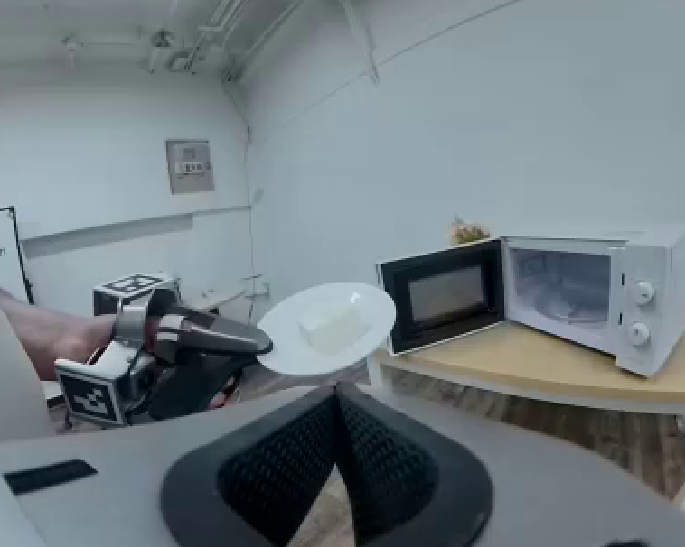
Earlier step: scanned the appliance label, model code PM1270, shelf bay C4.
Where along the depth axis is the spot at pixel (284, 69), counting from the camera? roughly 205 centimetres
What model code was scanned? The scanned model code was PM1270.
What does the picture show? A hand-held gripper holds a white plate with a pale block on it, near an open microwave on a table.
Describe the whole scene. In a room with pale walls and a wood-look floor, a person's arm at the left works a gripper that holds a white plate with a pale block on it. To the right, a white microwave stands with its door open on a table with a light wood-coloured top. Another gripper's dark jaws are at the bottom of the view.
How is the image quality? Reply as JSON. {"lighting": "even, slightly dim", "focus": "somewhat soft", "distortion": "wide-angle"}
